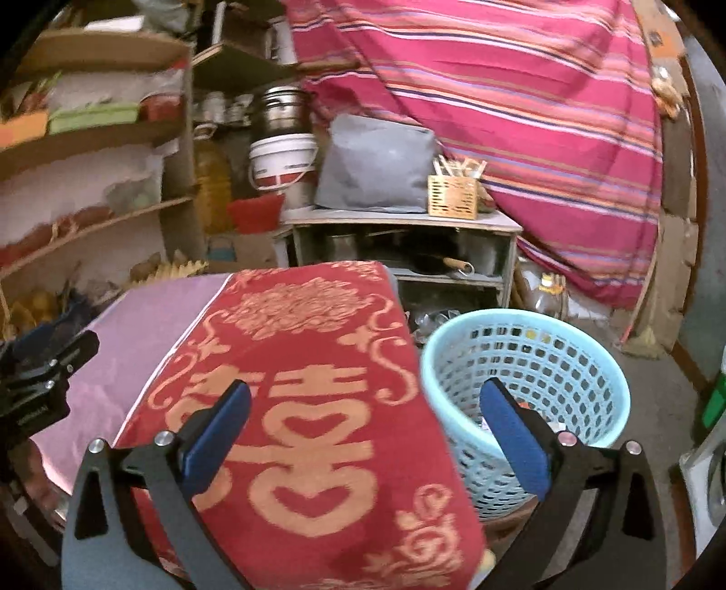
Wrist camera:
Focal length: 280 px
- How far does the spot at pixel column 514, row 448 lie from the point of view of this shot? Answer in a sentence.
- The spot at pixel column 514, row 448 sits 7.5 centimetres from the camera.
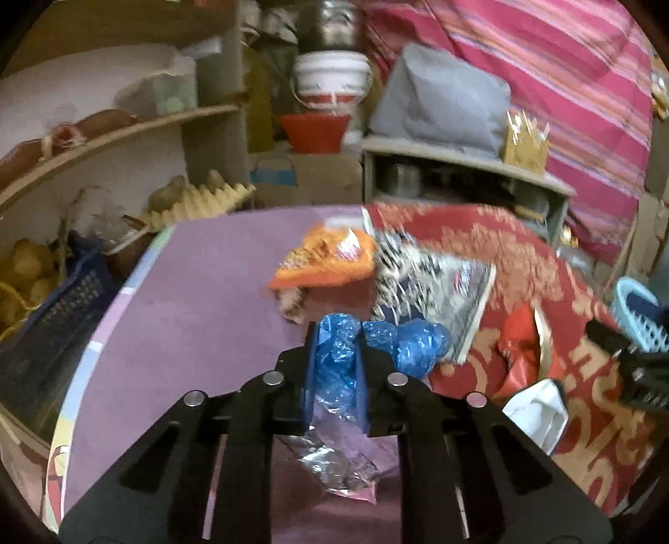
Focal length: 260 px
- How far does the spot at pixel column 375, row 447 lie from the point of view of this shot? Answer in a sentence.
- The spot at pixel column 375, row 447 sits 12.1 centimetres from the camera.
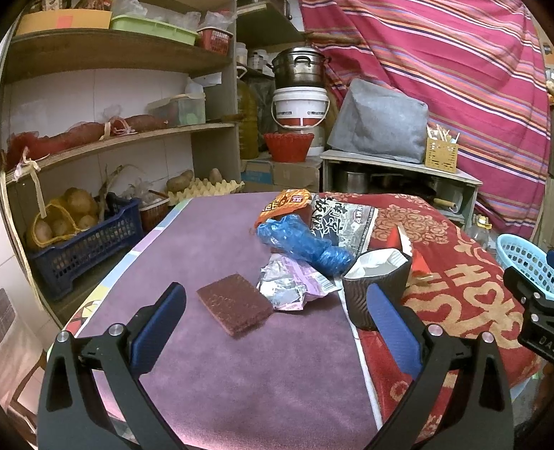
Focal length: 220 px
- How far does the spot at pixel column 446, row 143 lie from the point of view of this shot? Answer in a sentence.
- The spot at pixel column 446, row 143 sits 67.8 centimetres from the camera.
